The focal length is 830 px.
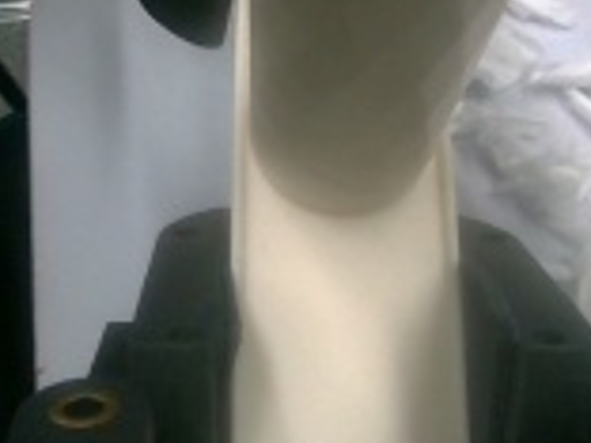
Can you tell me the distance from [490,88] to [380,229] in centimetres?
17.3

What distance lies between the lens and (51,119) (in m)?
0.247

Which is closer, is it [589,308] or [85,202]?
[589,308]

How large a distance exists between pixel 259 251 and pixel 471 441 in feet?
0.103

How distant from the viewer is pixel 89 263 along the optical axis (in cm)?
21.4

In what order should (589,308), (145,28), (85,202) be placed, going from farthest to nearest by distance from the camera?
1. (145,28)
2. (85,202)
3. (589,308)

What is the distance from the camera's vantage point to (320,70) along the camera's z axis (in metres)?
0.082

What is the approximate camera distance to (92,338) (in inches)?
7.86

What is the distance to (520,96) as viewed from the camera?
255 millimetres

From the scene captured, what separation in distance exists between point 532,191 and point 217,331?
0.168 m

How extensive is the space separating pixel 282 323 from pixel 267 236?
0.011m

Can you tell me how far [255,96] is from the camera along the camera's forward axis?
9.4 centimetres

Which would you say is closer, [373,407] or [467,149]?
[373,407]

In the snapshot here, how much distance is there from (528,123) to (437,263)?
16.5 centimetres

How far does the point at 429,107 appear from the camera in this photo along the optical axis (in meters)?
0.087

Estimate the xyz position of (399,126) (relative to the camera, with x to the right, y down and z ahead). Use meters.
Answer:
(0.011, -0.010, 0.088)

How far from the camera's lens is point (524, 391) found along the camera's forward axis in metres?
0.077

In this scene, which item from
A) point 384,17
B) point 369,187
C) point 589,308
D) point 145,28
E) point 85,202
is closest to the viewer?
point 384,17

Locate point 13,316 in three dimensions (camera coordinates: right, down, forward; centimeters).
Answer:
(-8.1, 2.7, 23.3)

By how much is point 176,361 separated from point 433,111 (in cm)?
3.8

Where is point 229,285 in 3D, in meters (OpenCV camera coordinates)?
(-0.007, 0.007, 0.091)

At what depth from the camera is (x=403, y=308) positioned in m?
0.092
